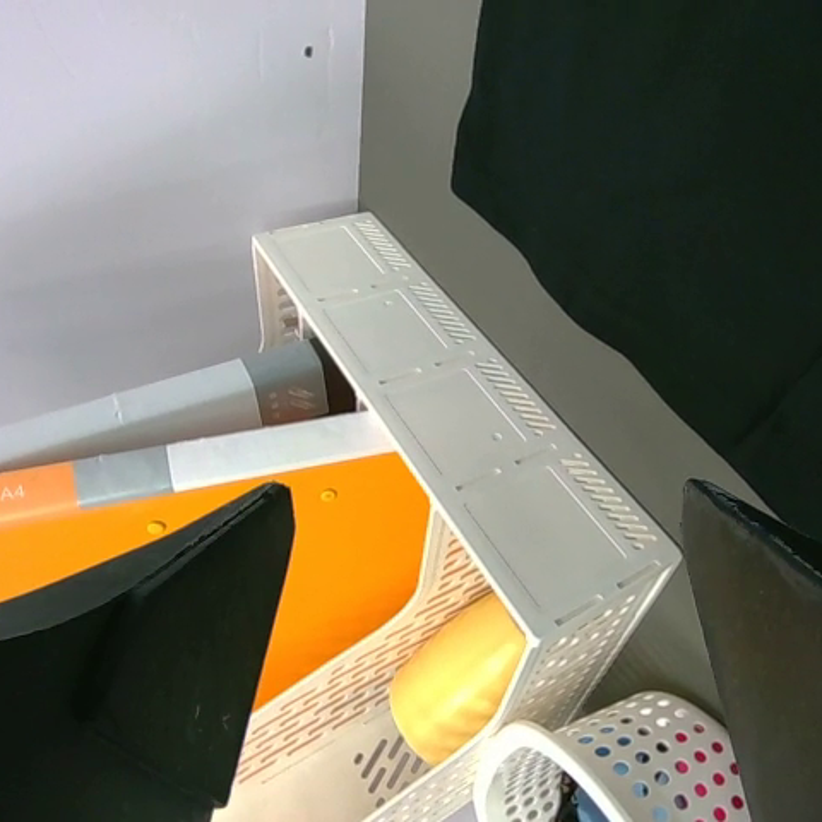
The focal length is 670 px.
Determine the left-right offset of the white lattice tray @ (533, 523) from the fingertips.

right: 0.9 in

sideways offset the black cloth @ (762, 196) vs gripper

right: 3.7 in

In a straight line, how far is the white basket @ (648, 757) from the fingertips?

around 8.8 in

how far in front of the tool tip is the white lattice tray, along the approach

around 3.3 in

Compute the depth of the black cloth @ (762, 196) in camera coordinates.

around 8.8 in

